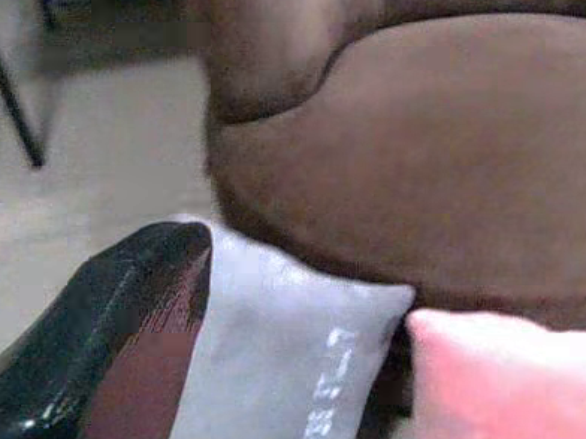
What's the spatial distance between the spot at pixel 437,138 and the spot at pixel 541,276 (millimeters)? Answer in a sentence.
The distance of the spot at pixel 437,138 from the spot at pixel 541,276 is about 185 mm.
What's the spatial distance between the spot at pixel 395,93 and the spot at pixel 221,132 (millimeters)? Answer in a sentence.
The distance of the spot at pixel 395,93 from the spot at pixel 221,132 is about 214 mm.
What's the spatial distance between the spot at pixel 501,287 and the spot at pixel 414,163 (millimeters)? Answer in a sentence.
The distance of the spot at pixel 501,287 from the spot at pixel 414,163 is about 154 mm.
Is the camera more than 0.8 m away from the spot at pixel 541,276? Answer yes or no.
No.
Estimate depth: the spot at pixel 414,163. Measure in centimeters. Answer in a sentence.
The distance between the lens and the spot at pixel 414,163 is 62.1 cm.
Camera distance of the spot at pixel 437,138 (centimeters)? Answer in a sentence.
The spot at pixel 437,138 has a depth from the camera of 64.0 cm.
